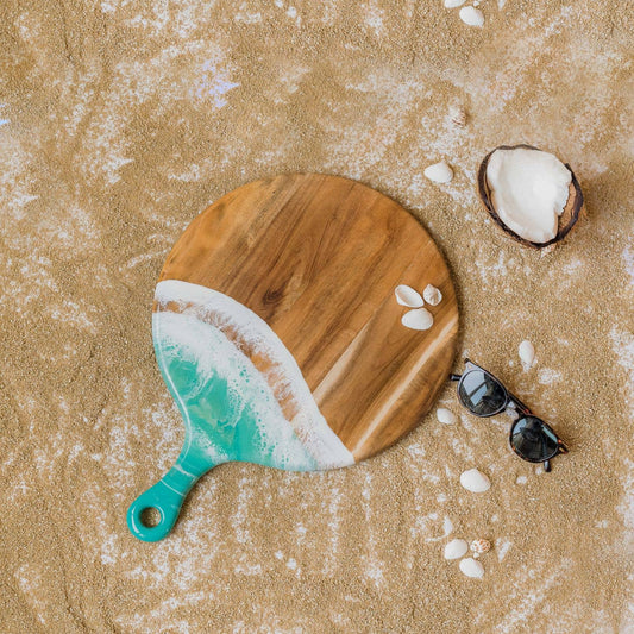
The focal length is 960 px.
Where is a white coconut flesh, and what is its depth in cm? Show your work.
Location: (528, 192)
Edges: (510, 150), (548, 239)
Size in the image = √((548 - 510)² + (239 - 150)²) = 97 px
True size ≈ 10.5 cm
Distance from the camera = focal length × true size / size in the image = 960 × 10.5 / 97 = 103.9 cm
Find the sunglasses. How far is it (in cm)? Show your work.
Location: (498, 401)
Edges: (463, 374), (554, 456)
Size in the image = √((554 - 463)² + (456 - 374)²) = 122 px
True size ≈ 13.4 cm
Distance from the camera = focal length × true size / size in the image = 960 × 13.4 / 122 = 105.4 cm
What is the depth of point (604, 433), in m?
1.072
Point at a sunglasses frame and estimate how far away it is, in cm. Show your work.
Location: (504, 407)
Edges: (464, 371), (558, 454)
Size in the image = √((558 - 464)² + (454 - 371)²) = 125 px
True size ≈ 13.7 cm
Distance from the camera = focal length × true size / size in the image = 960 × 13.7 / 125 = 105.2 cm
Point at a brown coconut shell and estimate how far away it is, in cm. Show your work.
Location: (563, 219)
Edges: (478, 180), (576, 221)
Size in the image = √((576 - 478)² + (221 - 180)²) = 106 px
True size ≈ 11.3 cm
Distance from the camera = focal length × true size / size in the image = 960 × 11.3 / 106 = 102.3 cm
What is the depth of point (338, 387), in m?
1.039
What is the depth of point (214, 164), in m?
1.094
